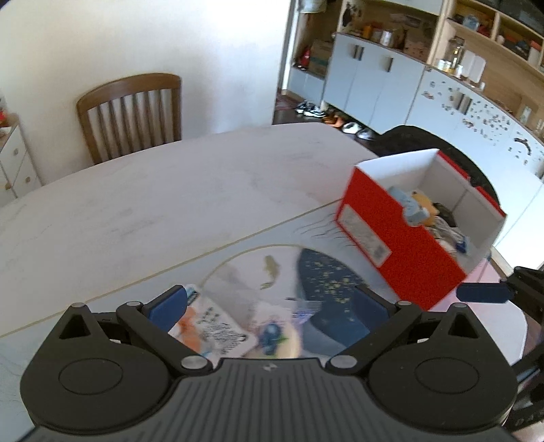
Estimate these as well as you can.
What's the camera's distance to the box at (401, 252) (mm)?
Roughly 298 mm
Next: depth of the surface at (113, 120) minus depth of the sachet at (211, 326). I need it in mm.
Roughly 633 mm
Which has the lower depth value, the surface at (259, 27) or the surface at (427, 283)?
The surface at (427, 283)
Tell me how far into the scene the surface at (165, 226) sits, measured from the camera. I need it in mm.
Roughly 355 mm
How long would a straight line from the box at (401, 252) to the sachet at (211, 326) be (mm)?
Roughly 247 mm
Less than 2000 mm between the lens and the surface at (282, 34)?
Yes
What's the range from the camera to the surface at (248, 102) (mm)?
Roughly 1235 mm
How far would I have to move to get from the surface at (165, 226) to the surface at (427, 283) in a straight line (mm)?
Roughly 368 mm
